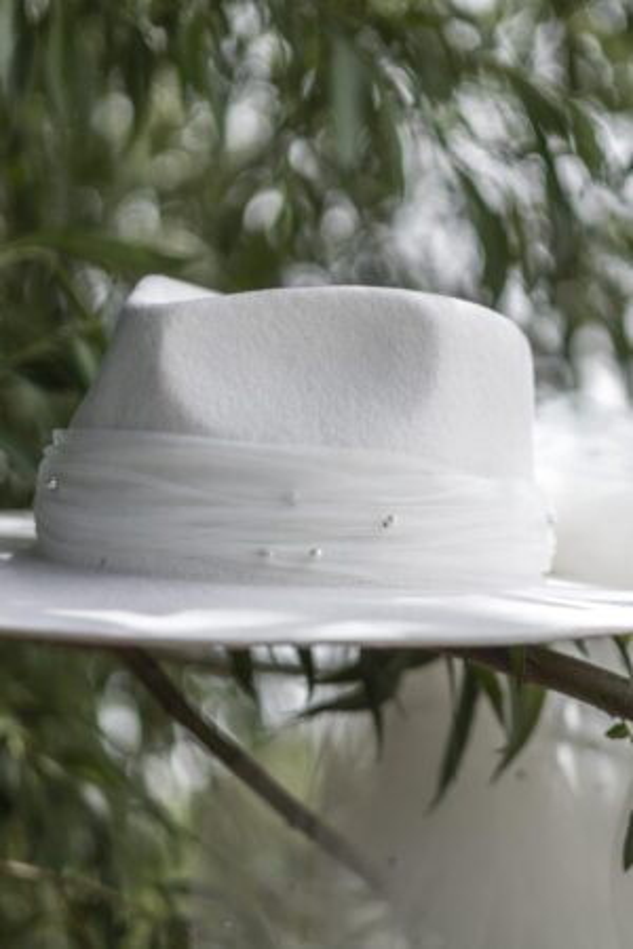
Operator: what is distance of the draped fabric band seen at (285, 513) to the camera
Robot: About 91.9 centimetres
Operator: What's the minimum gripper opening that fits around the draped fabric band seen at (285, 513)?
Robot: About 5.0 centimetres
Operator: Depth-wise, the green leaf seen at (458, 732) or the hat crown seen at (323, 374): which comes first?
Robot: The hat crown
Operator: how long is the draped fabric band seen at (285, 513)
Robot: About 18.9 centimetres
